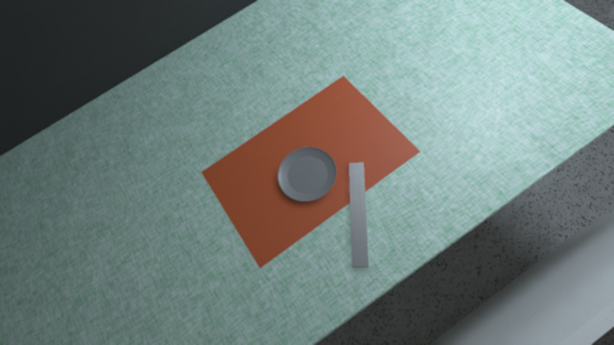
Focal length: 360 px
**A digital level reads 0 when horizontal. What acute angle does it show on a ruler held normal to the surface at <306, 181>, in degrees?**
90

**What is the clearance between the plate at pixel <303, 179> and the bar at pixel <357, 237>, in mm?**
30

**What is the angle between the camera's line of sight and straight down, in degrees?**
26

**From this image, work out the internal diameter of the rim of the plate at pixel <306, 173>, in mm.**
142

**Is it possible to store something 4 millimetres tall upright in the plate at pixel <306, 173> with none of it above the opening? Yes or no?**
Yes.

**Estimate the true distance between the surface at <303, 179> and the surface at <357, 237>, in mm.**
191

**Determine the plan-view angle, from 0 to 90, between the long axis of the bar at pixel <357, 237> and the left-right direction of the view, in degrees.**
89

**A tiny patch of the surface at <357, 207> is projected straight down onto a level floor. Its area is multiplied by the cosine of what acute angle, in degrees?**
0

